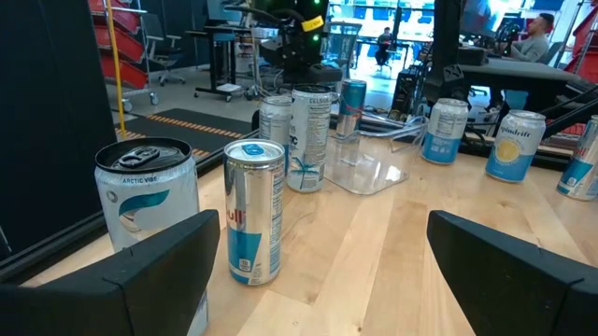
Prompt: If I'm looking through this camera, how far away is the dark-topped can at (148,190) (millimeters)?
Response: 171 mm.

Prompt: Estimate the distance between the camera and the blue-topped can at (254,210). In millimeters, please.
Response: 259 mm.

Prompt: What depth does the camera see the surface at (61,171) at (millimeters)?
Response: 1296 mm.

Prompt: Checking: how far is the dark-topped can at (148,190) from the blue-topped can at (254,210) (millimeters)?
Response: 102 mm.

Prompt: What's the range from the camera to the surface at (294,45) (millimeters)?
Response: 497 mm.

Prompt: If I drew a straight line from the surface at (212,231) to the surface at (291,56), how long would it be (millimeters)?
Response: 454 mm.

Prompt: In this picture, how far from the camera is the surface at (560,262) (millimeters)?
Response: 67 mm.

Prompt: Give an estimate of the distance between the surface at (294,45) and the surface at (461,98). In millimeters, please.
Response: 384 mm.

